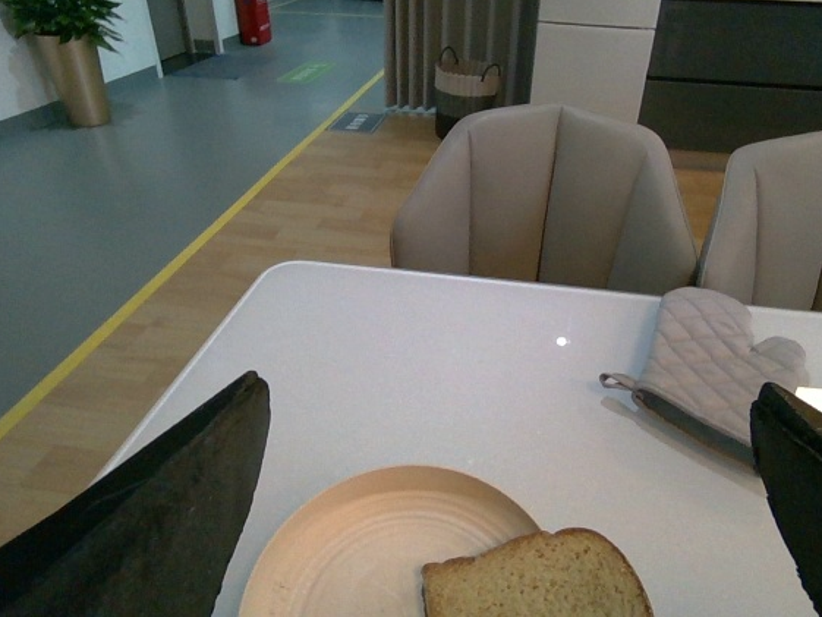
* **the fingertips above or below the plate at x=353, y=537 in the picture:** above
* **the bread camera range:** 38.8 cm
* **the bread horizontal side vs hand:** right
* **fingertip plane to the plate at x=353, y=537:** 21.5 cm
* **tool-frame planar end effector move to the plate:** 8.7 cm to the left, then 33.8 cm down
